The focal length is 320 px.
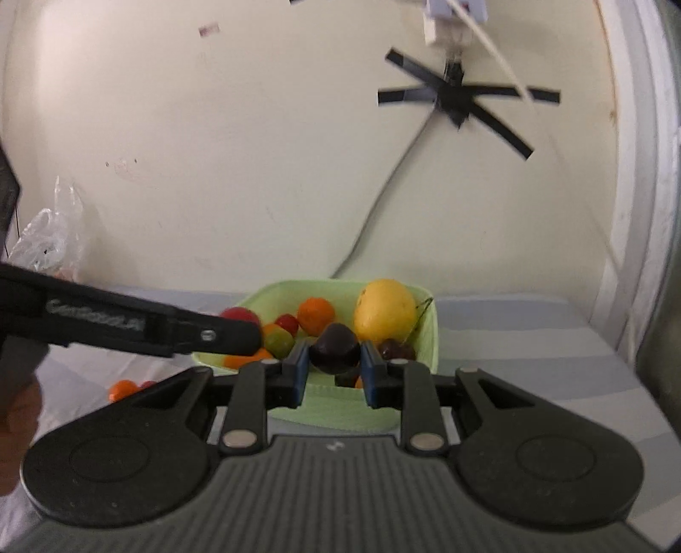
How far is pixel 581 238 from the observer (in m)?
0.331

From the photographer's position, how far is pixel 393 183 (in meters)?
0.359

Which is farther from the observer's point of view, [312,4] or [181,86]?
[181,86]

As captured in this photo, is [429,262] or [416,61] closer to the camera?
[416,61]

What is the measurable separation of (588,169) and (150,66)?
0.637 m

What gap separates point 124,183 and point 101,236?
13.1 centimetres

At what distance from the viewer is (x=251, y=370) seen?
8.8 cm

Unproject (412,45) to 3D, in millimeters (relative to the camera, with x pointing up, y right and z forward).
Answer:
(267, 90, 288)

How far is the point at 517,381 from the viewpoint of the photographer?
0.726 feet

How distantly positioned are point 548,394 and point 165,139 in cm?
54.5

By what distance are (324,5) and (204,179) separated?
28.5cm

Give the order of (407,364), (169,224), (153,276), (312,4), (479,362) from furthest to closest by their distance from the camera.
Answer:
1. (153,276)
2. (169,224)
3. (312,4)
4. (479,362)
5. (407,364)

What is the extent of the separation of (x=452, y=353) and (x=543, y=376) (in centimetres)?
9.0

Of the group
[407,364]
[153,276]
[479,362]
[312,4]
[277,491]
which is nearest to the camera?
[277,491]

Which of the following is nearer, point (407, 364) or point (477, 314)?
point (407, 364)

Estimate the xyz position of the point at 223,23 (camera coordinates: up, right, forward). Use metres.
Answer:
(0.340, -0.150, 0.306)

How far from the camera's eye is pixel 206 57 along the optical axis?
329mm

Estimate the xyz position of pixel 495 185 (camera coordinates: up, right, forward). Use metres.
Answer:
(0.108, 0.193, 0.335)

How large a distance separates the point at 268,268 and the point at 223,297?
0.081 metres

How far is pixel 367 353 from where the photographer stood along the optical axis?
0.121 meters

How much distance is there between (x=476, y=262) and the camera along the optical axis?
0.375m

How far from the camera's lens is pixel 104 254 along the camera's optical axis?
48.8cm

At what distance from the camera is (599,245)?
32.6cm
